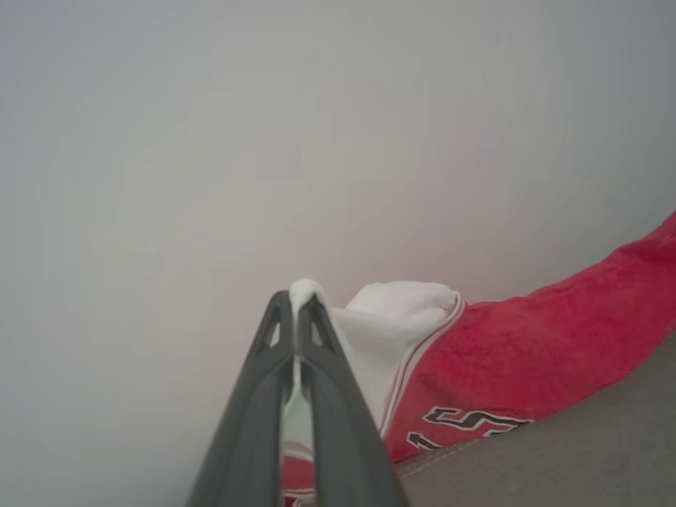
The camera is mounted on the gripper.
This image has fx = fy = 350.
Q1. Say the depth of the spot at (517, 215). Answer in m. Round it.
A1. 0.32 m

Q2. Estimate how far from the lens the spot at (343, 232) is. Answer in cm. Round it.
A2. 28 cm

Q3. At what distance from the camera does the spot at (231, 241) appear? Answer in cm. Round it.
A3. 28 cm

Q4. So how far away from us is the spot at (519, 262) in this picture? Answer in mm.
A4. 351 mm

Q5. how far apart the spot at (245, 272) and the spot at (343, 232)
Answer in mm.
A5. 86 mm

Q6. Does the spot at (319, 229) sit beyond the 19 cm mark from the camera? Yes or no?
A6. Yes

